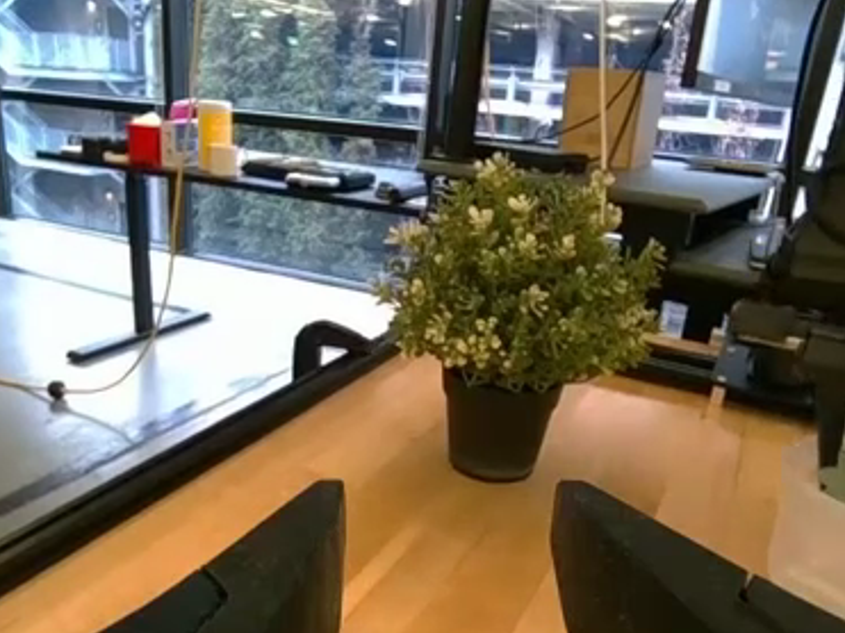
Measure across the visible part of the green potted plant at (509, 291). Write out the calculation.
Actual span ≈ 14.4 cm
Opposite edges: (440, 200), (577, 381)
Span in the image = √((577 − 440)² + (381 − 200)²) = 227 px
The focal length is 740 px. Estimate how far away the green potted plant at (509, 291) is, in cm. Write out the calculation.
Depth = focal length × actual span / span in the image = 740 × 14.4 / 227 = 46.9 cm
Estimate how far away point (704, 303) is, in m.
0.985
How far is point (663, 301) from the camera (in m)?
1.019
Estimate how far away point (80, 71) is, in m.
4.245
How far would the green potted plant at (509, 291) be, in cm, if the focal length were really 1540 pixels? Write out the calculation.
Depth = focal length × actual span / span in the image = 1540 × 14.4 / 227 = 97.7 cm
